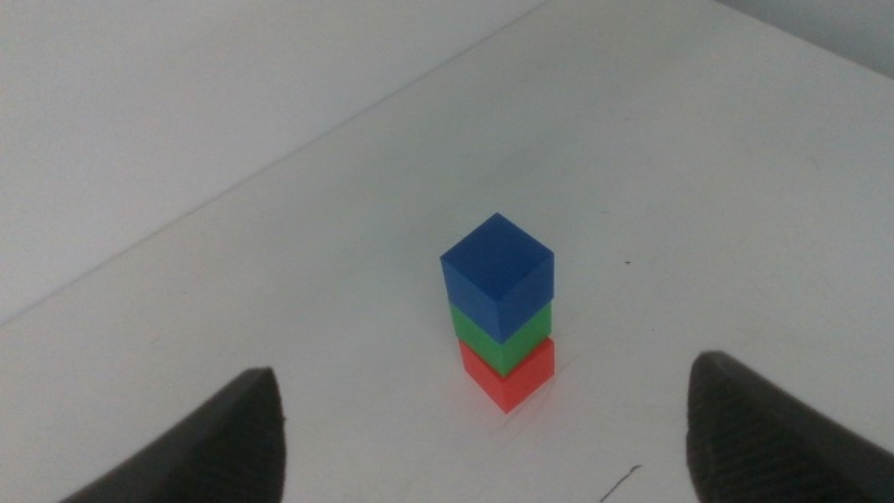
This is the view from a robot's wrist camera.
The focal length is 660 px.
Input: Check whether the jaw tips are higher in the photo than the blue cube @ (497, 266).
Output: no
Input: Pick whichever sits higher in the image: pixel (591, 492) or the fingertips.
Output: the fingertips
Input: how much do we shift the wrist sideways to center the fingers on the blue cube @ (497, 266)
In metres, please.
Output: 0.013 right
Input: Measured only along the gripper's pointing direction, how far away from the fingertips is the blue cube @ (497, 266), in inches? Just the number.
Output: 10.8
